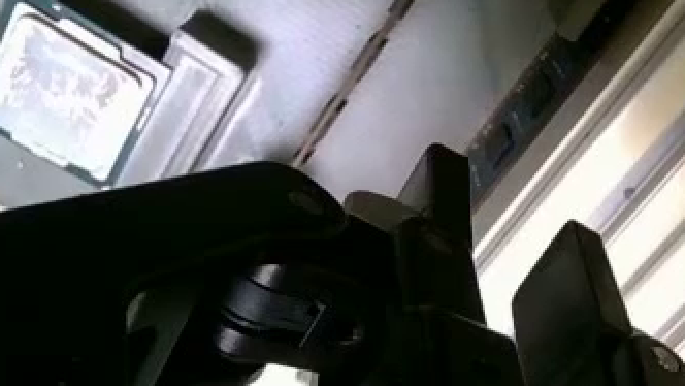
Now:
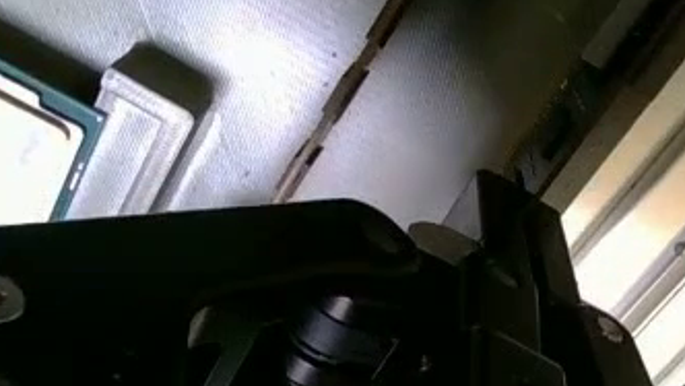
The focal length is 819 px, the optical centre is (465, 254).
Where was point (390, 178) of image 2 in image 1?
[400, 130]
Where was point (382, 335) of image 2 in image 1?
moved
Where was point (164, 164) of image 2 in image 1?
[216, 111]
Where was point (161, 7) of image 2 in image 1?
out of view
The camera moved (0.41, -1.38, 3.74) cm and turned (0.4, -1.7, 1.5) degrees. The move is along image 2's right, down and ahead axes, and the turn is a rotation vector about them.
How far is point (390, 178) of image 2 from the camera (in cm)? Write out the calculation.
Same point in image 1: (400, 130)
Lens distortion: small
With the camera's turn undone = (400, 130) rotated by (-0.4, 1.7, -1.5) degrees = (421, 138)
Shift in y = 138 - 178 = -40 px
Pixels from centre = 138 - 254 = -116 px
Depth = (focal length * move down - pixels from centre * move ahead) / shift = (819 * (-1.38) - (-116) * 3.74) / (-40) = (-1130.22 - (-433.84)) / (-40) = -696.38 / (-40) = 17.4 cm
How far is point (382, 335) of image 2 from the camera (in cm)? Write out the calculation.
Same point in image 1: it moved, so can't triangulate
Depth ≈ 11.0 cm
